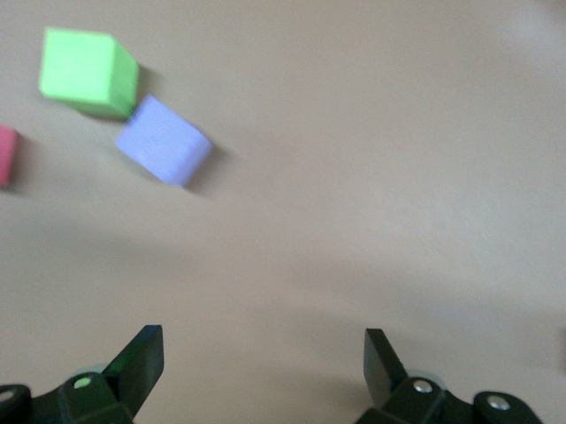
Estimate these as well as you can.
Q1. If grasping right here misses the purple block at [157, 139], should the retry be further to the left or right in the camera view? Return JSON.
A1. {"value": "left"}

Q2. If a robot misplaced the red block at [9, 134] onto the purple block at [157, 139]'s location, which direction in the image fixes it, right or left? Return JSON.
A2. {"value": "left"}

